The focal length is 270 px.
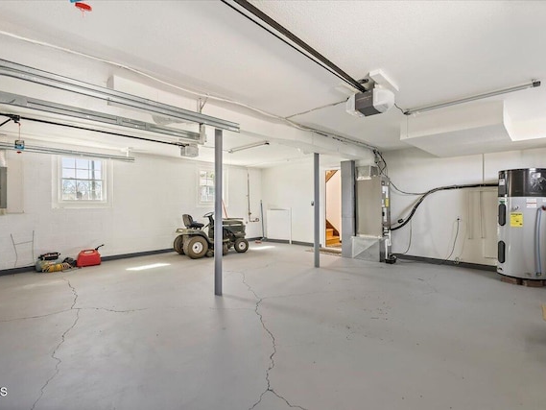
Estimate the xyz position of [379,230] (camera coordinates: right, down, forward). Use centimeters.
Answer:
(233, 57, 598)

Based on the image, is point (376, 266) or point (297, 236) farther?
point (297, 236)

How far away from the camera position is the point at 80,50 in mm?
2218

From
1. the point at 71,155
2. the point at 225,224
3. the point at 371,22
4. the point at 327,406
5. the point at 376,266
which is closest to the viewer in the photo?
the point at 327,406

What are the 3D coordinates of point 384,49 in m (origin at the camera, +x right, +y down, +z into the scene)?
(0.94, -1.32, 2.32)

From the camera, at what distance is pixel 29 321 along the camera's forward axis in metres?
2.72

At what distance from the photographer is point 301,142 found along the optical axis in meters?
4.60

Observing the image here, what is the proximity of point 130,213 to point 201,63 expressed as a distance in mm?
4893

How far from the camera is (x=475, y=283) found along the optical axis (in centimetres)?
434

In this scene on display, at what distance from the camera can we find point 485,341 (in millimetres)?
2471

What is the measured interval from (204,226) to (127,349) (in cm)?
436

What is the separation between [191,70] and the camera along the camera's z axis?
2.61 metres

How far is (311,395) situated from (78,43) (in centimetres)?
316

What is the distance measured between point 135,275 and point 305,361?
3.69m

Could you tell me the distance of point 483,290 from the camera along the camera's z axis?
3987mm

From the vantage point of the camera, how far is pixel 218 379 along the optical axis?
1.86 metres

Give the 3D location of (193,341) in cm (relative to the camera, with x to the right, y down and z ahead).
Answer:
(-72, 122, 238)

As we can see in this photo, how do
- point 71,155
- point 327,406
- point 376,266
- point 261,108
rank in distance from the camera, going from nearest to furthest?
point 327,406
point 261,108
point 71,155
point 376,266

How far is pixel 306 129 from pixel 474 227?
152 inches

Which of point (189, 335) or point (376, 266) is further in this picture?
point (376, 266)

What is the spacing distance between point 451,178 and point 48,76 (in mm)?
6491

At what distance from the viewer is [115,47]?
219 cm

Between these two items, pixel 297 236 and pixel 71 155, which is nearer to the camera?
pixel 71 155
